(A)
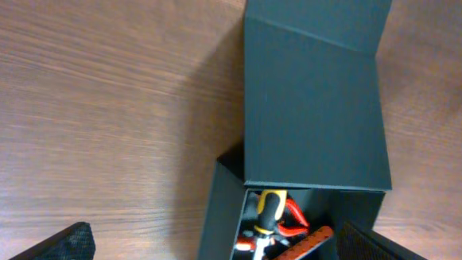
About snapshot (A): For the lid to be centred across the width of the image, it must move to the left.
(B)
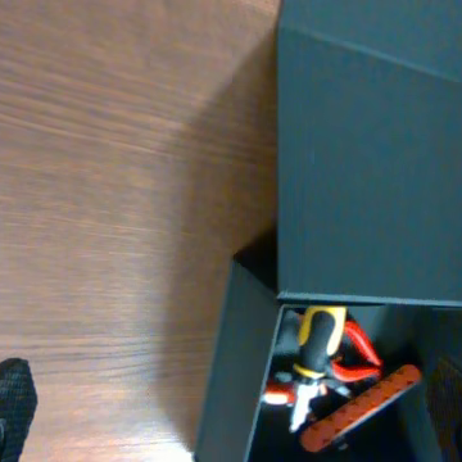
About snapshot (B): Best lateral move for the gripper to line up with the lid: right.
